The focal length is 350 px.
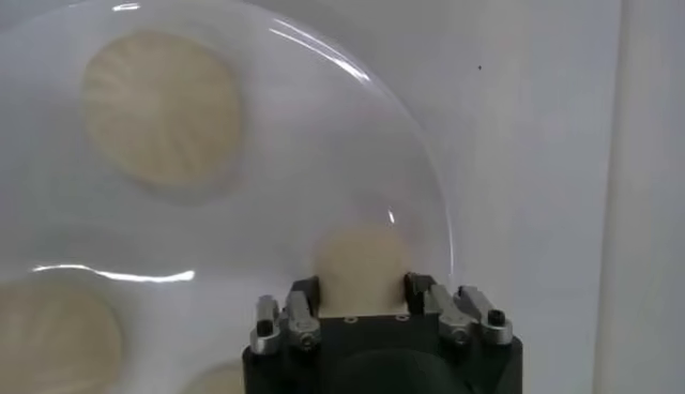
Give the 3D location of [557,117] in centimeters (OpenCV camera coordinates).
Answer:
(18.9, -7.7, 31.3)

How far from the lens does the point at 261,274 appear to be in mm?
230

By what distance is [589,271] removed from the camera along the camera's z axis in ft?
1.070

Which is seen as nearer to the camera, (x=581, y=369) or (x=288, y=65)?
(x=288, y=65)

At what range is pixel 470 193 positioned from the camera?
0.285m

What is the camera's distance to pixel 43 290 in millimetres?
193

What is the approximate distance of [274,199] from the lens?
23.0 cm

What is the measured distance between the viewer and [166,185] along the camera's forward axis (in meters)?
0.209

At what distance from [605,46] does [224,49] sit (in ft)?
1.129

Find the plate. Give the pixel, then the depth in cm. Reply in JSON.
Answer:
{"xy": [269, 182], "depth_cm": 22.9}

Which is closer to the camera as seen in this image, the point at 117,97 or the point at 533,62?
the point at 117,97

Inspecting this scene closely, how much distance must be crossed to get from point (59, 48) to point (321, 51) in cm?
14.4

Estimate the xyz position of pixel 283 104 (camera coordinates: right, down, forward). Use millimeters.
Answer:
(-40, -64, 227)

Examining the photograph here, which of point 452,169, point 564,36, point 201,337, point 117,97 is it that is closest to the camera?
point 117,97

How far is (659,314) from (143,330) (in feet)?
1.340

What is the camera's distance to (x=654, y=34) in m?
0.314

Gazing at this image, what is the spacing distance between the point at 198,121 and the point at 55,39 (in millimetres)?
81

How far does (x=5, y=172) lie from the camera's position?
217mm
